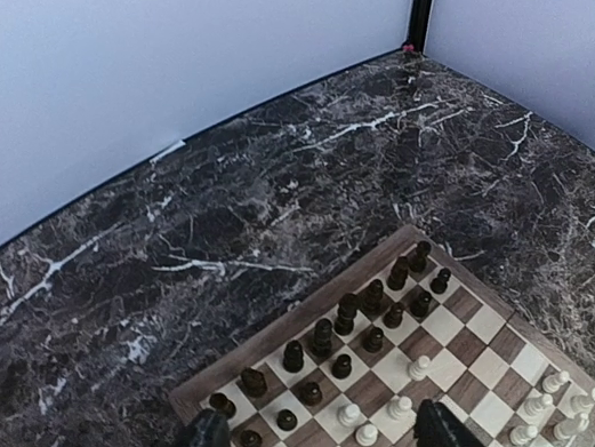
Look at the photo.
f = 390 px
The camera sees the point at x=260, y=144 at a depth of 53.4 centimeters.
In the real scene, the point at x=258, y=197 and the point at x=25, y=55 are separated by 33.3 centimeters, point to point.
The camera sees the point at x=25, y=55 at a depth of 34.6 centimeters.
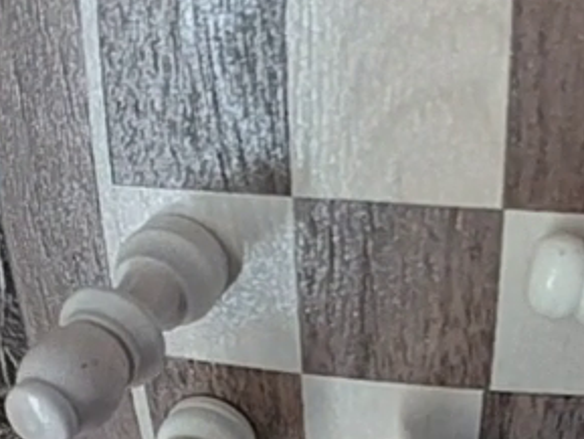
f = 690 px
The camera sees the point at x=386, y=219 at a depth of 9.7 centimeters.
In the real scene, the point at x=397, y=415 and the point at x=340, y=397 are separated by 1.0 centimeters, point to point.
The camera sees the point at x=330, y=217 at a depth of 9.9 centimeters.
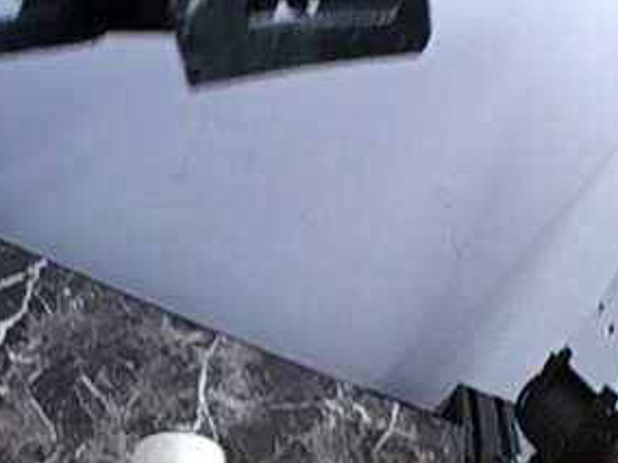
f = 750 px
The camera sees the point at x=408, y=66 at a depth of 64.4 centimeters.
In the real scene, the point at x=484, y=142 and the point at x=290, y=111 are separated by 17.7 centimeters, point to point.
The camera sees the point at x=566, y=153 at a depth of 65.1 centimeters.
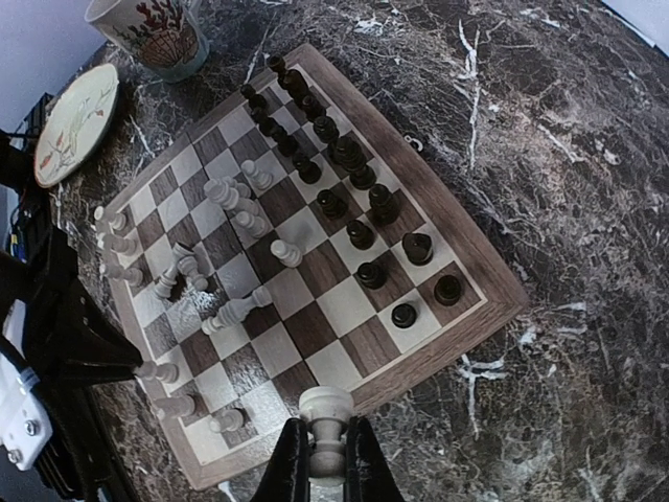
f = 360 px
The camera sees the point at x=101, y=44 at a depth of 50.8 centimeters.
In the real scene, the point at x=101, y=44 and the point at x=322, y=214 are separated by 61.1 centimeters, point to point.
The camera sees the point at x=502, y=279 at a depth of 20.5 centimeters.
